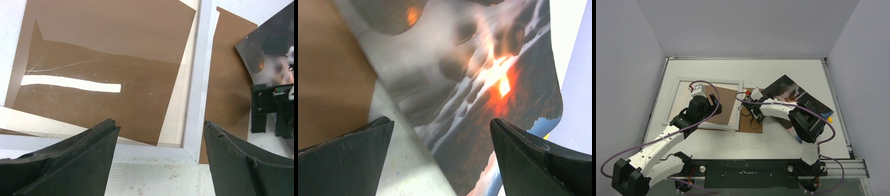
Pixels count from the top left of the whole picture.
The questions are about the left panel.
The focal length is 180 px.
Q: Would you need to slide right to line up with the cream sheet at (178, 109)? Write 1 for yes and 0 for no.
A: 1
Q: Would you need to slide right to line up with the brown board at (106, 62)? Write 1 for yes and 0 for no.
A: 0
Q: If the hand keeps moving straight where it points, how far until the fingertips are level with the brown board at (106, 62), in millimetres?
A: Estimated 134 mm.
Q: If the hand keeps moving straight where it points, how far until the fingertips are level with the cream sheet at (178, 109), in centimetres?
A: Approx. 10.9 cm.
